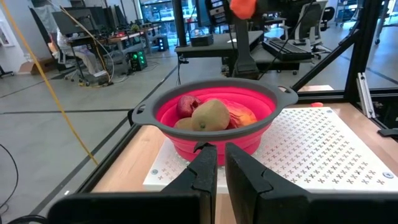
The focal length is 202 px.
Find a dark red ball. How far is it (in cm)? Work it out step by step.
Position in the image: (187, 106)
Edge pixels: (178, 115), (192, 95)
Span in the image = √((192 − 178)² + (115 − 95)²) = 24 px
Real span ≈ 4.0 cm
Distance = focal length × real span / span in the image = 202 × 4.0 / 24 = 33.7 cm
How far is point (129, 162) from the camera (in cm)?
52.9
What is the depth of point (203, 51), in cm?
115.4
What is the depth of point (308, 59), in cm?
99.4
